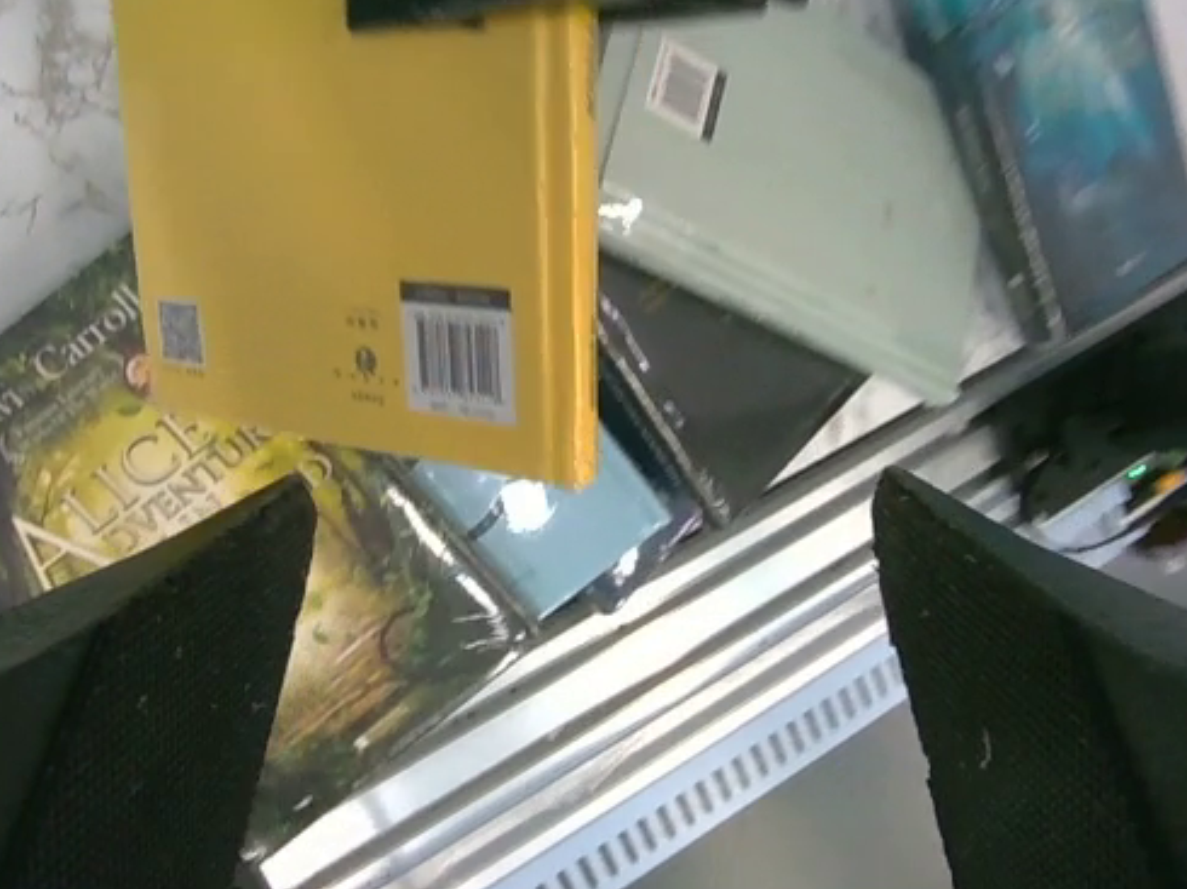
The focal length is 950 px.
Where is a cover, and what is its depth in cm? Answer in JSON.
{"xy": [367, 226], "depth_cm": 22.8}
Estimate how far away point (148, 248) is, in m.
0.264
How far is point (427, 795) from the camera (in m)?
0.411
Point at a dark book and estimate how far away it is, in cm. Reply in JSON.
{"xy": [715, 398], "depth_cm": 39.3}
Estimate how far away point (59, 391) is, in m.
0.331
